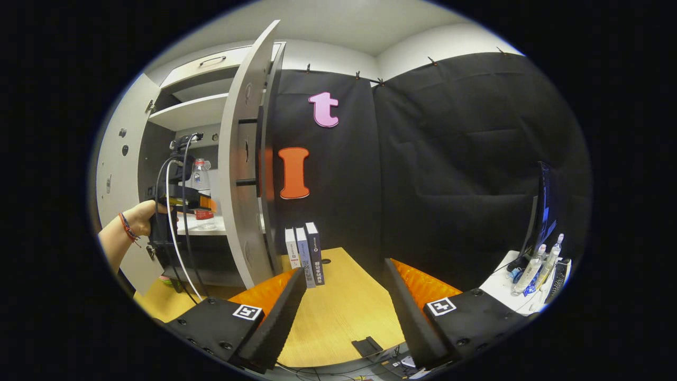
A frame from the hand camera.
[request] Say whether point (302, 142) is located less than 10 inches from the camera that shot this. Reply YES or NO.
[reply] NO
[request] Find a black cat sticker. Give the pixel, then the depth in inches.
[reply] Not in frame
[request] Is point (397, 151) nearer than 90 inches to the camera or not? Reply YES or NO.
[reply] YES
